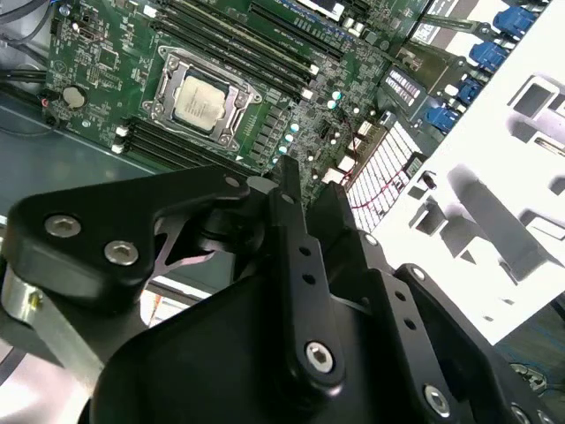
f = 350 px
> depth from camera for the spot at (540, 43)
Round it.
17 centimeters
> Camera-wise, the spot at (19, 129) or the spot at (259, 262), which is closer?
the spot at (259, 262)
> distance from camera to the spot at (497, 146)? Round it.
37 centimeters
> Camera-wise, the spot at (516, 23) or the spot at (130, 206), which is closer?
the spot at (130, 206)
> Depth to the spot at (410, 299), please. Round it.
10 centimeters
